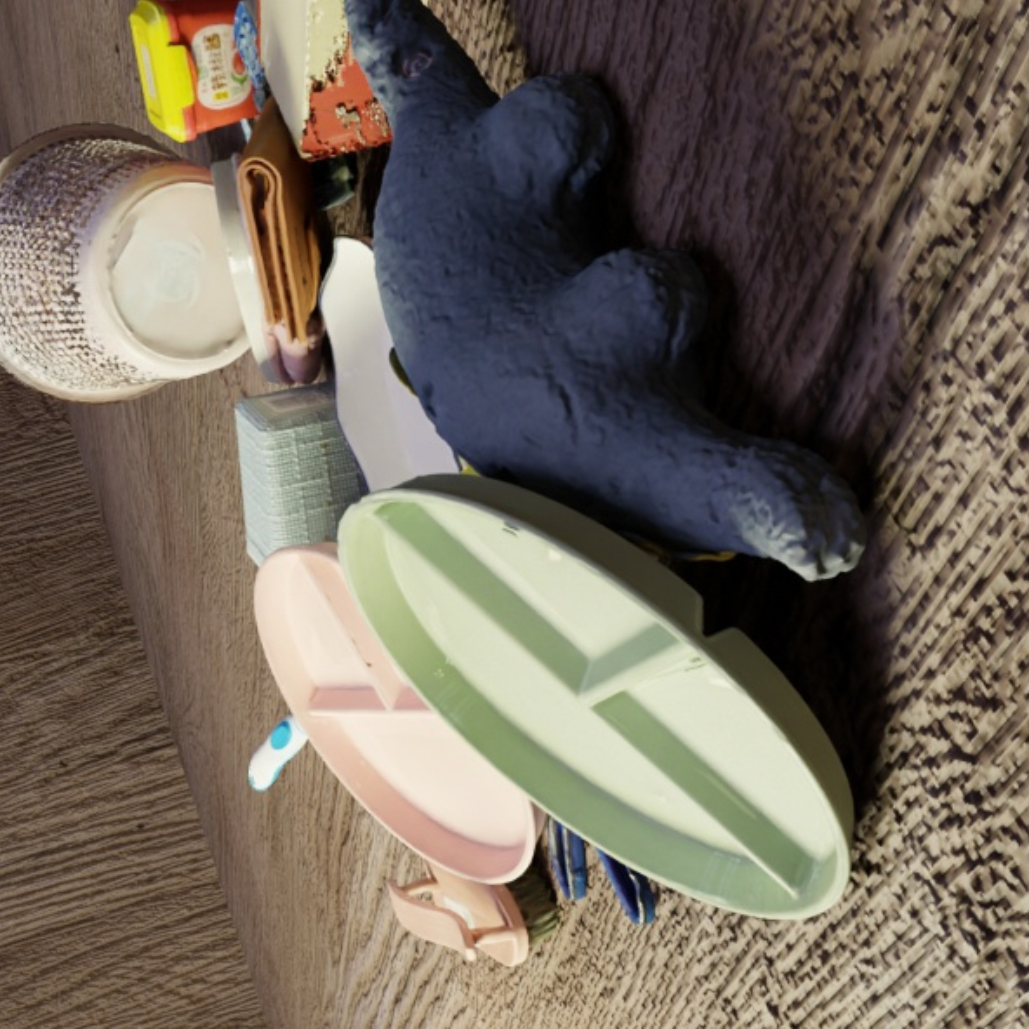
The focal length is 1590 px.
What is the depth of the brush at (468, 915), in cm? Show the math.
Edges: (387, 894), (533, 936)
Actual span parallel to the image plane ~ 9.3 cm
Apparent span = sqrt((533 - 387)**2 + (936 - 894)**2) = 152 px
Depth = focal length * actual span / apparent span = 1590 * 9.3 / 152 = 97.3 cm
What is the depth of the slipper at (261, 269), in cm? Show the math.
Edges: (238, 153), (292, 386)
Actual span parallel to the image plane ~ 15.5 cm
Apparent span = sqrt((292 - 238)**2 + (386 - 153)**2) = 239 px
Depth = focal length * actual span / apparent span = 1590 * 15.5 / 239 = 103.1 cm
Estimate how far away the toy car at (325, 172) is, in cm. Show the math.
Edges: (257, 62), (340, 206)
Actual span parallel to the image plane ~ 9.9 cm
Apparent span = sqrt((340 - 257)**2 + (206 - 62)**2) = 166 px
Depth = focal length * actual span / apparent span = 1590 * 9.9 / 166 = 94.8 cm
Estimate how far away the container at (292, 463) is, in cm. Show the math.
Edges: (282, 389), (311, 545)
Actual span parallel to the image plane ~ 10.6 cm
Apparent span = sqrt((311 - 282)**2 + (545 - 389)**2) = 159 px
Depth = focal length * actual span / apparent span = 1590 * 10.6 / 159 = 106.0 cm
